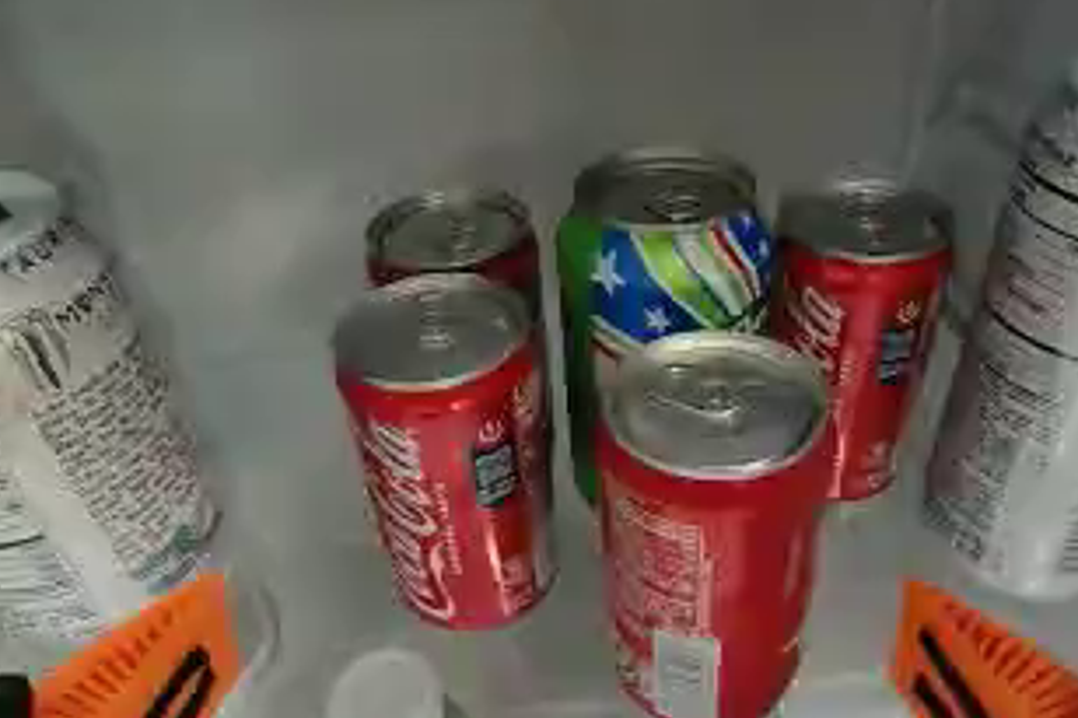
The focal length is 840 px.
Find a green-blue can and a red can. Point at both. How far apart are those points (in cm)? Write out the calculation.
Green-blue can: pixel (666, 274), depth ≈ 23.3 cm
Red can: pixel (855, 334), depth ≈ 26.1 cm
Gap across the image ≈ 6.4 cm
Depth gap = 26.1 - 23.3 = 2.8 cm
Total distance = sqrt(gap across the image^2 + depth gap^2) = sqrt(6.4^2 + 2.8^2) = 7.0 cm
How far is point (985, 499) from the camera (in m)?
0.26
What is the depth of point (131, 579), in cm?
20.6
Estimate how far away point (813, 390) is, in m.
0.20
